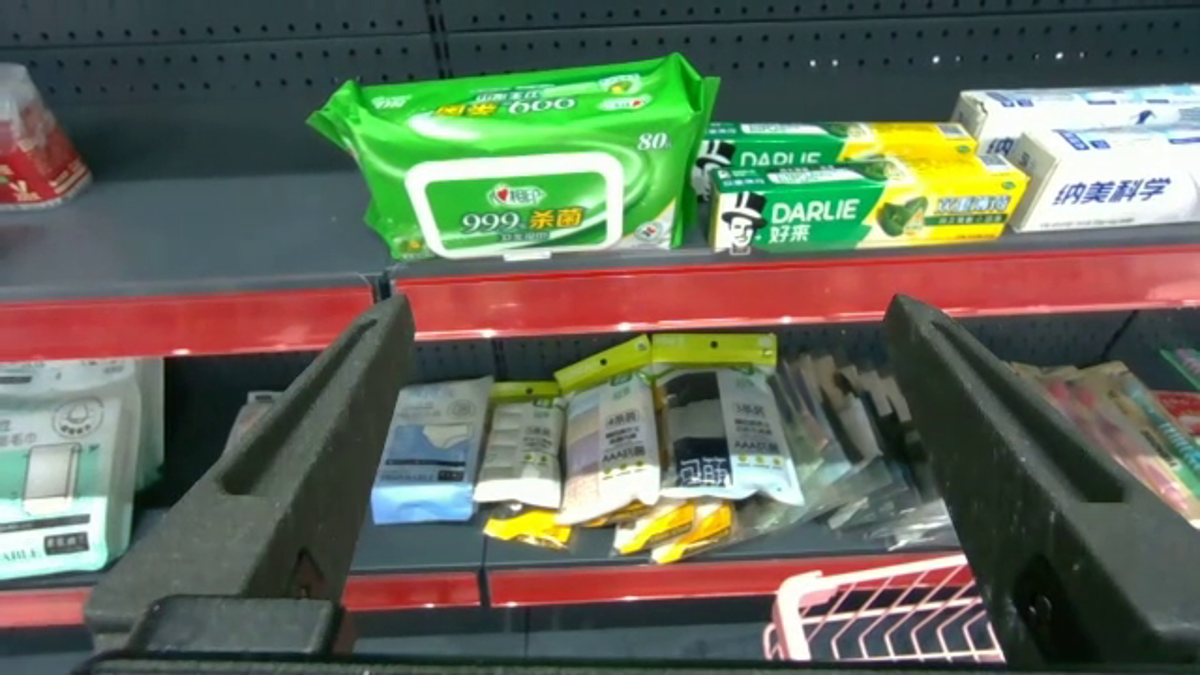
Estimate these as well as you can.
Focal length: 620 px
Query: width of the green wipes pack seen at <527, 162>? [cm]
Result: around 10.1 centimeters
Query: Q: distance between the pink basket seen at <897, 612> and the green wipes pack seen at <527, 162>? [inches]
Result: around 31.0 inches
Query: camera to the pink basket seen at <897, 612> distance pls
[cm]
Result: around 79.9 centimeters
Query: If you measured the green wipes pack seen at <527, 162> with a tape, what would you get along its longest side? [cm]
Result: around 18.0 centimeters
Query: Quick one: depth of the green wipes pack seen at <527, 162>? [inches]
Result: around 12.7 inches
